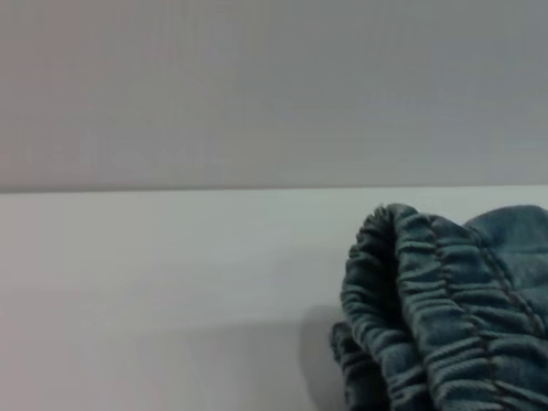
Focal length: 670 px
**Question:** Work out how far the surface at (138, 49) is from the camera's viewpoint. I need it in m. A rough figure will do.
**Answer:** ~0.30 m

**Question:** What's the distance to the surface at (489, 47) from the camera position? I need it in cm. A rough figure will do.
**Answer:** ~35 cm

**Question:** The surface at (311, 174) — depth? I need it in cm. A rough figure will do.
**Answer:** ~37 cm

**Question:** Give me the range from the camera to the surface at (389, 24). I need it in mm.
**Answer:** ~324 mm

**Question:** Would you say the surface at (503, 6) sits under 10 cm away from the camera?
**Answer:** nope

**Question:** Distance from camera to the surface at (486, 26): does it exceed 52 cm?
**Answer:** nope

